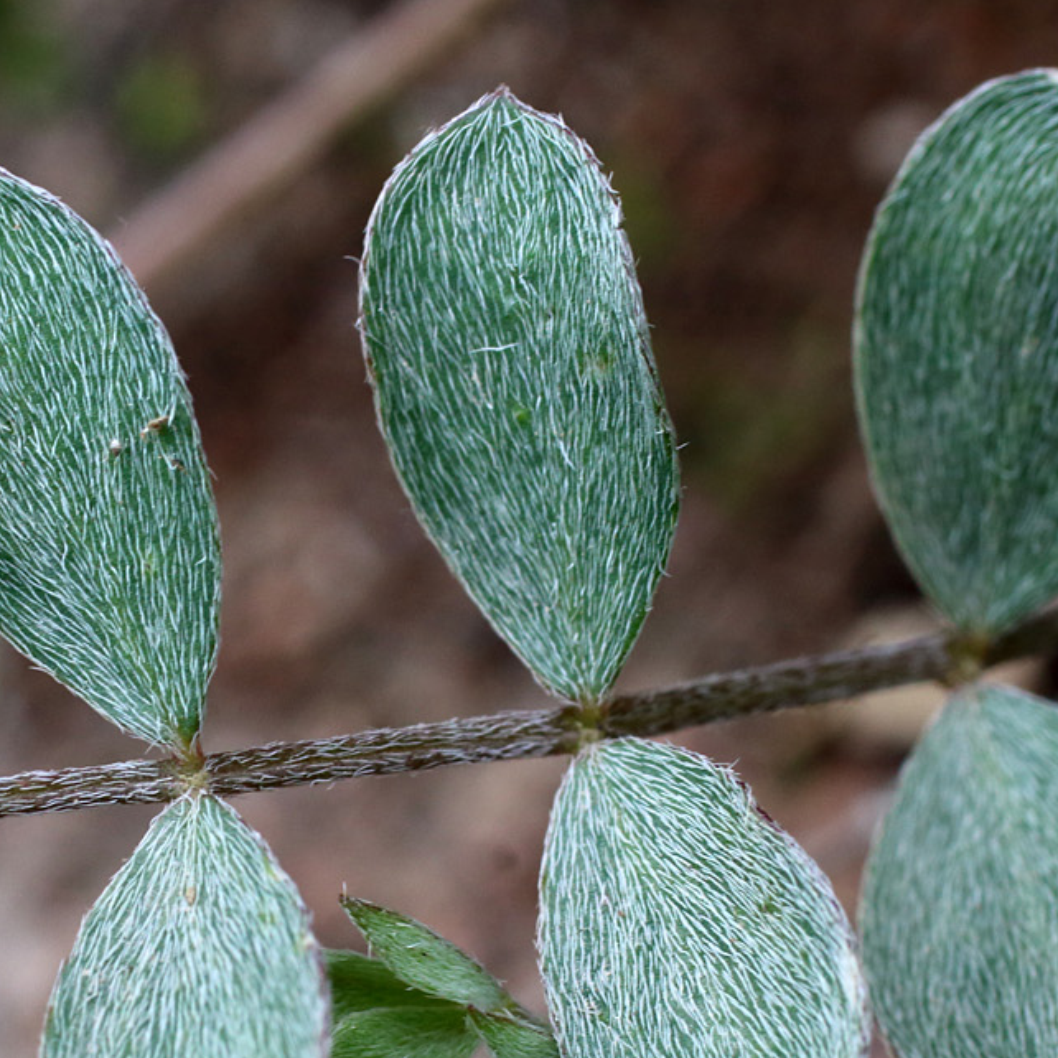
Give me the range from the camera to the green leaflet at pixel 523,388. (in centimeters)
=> ~4 centimeters
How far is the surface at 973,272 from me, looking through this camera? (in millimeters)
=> ~47 millimeters
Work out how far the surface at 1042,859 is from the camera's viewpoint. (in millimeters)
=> ~46 millimeters
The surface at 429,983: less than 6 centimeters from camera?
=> Yes
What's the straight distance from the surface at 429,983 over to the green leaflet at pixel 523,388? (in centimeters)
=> ~1 centimeter
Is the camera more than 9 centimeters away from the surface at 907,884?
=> No
